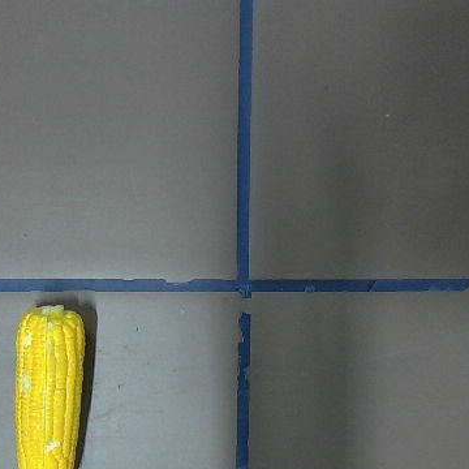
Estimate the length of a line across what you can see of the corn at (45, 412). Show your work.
Real size ≈ 4.8 cm
Edge pixels: (14, 412), (78, 413)
Apparent size = √((78 - 14)² + (413 - 412)²) = 64 px
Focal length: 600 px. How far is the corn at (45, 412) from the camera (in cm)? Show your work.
Depth = focal length · real size / apparent size = 600 · 4.8 / 64 = 45.0 cm
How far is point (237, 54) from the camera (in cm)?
45.5
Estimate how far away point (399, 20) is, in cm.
45.1
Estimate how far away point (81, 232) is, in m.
0.477
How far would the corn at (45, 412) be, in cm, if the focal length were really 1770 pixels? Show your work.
Depth = focal length · real size / apparent size = 1770 · 4.8 / 64 = 132.8 cm
